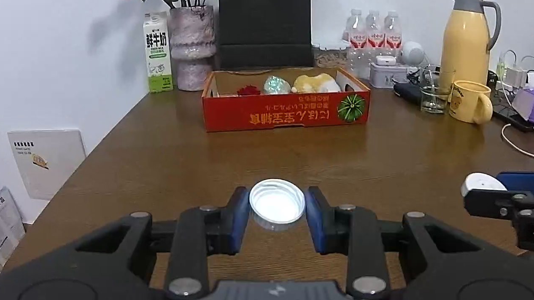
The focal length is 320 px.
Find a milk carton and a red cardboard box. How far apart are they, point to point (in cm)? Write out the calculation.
Milk carton: at (155, 28), depth ~ 82.7 cm
Red cardboard box: at (228, 111), depth ~ 58.4 cm
Offset in the image plane ~ 35.5 cm
Depth offset = 82.7 - 58.4 = 24.3 cm
Total distance = sqrt(offset in the image plane**2 + depth offset**2) = sqrt(35.5**2 + 24.3**2) = 43.0 cm
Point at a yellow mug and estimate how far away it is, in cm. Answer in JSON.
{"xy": [469, 98], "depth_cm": 61.1}
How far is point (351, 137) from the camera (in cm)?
57.5
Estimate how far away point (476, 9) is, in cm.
66.7
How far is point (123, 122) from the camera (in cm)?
65.4
